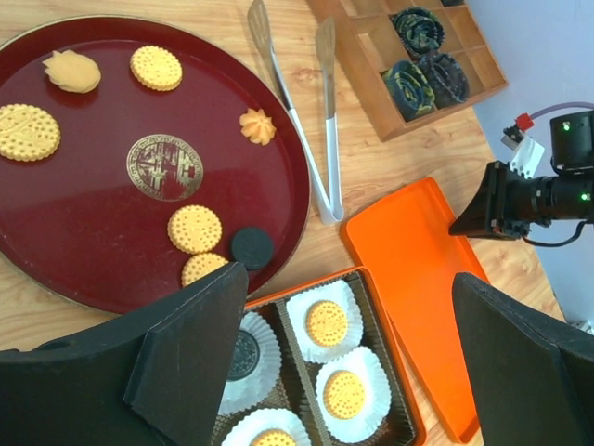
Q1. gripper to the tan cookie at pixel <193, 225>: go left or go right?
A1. left

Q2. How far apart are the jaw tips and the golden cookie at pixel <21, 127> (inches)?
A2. Around 13.1in to the golden cookie at pixel <21, 127>.

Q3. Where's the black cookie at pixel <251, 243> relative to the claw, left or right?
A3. I'm going with left.

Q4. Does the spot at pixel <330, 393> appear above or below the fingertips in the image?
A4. In the image, the spot at pixel <330, 393> is below the fingertips.

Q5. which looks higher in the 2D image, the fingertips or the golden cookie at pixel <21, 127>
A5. The golden cookie at pixel <21, 127> is higher in the 2D image.

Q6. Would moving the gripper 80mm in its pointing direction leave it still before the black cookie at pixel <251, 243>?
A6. yes

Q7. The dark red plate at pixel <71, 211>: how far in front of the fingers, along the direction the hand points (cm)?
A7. I'd say 14.1cm.

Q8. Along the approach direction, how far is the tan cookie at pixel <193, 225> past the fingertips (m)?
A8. 0.162m ahead.

